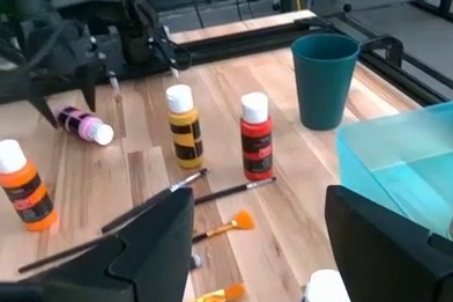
Operator: what depth is the dark green cup at pixel 334,66 at
Round it. Answer in a sentence.
Robot: I'd estimate 43 centimetres.
Operator: What's the distance between the red bottle at pixel 254,102 and the yellow bottle at pixel 183,111? Round it. Tell me briefly.
Robot: Best guess: 8 centimetres.
Operator: For a two-finger grasp, how wide is the red bottle at pixel 254,102? Round it. Tell me briefly.
Robot: About 3 centimetres across.
